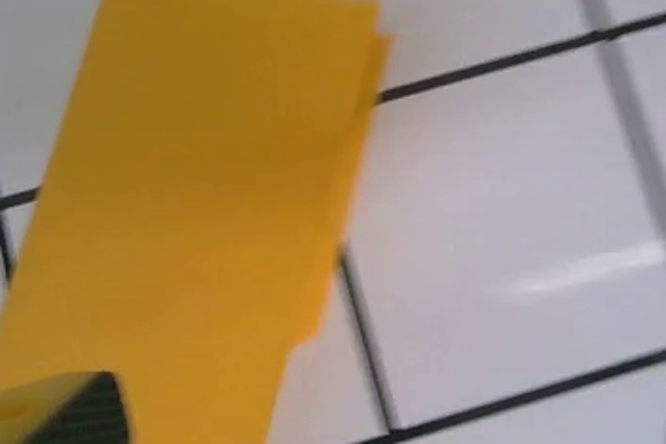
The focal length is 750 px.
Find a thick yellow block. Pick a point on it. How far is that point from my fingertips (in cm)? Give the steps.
Where the fingertips would meet: pixel (400, 408), depth ≈ 9.4 cm
Thick yellow block: pixel (179, 253), depth ≈ 22.0 cm
Ahead = object depth − fingertip depth = 22.0 − 9.4 = 12.6 cm
Right of the fingertips ≈ -6.3 cm
Down from the fingertips ≈ 0.0 cm
Total distance = √(ahead² + right² + down²) = √(12.6² + (-6.3)² + 0.0²) = 14.1 cm
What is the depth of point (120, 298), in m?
0.22
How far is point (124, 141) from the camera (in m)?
0.23
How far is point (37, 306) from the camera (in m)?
0.22
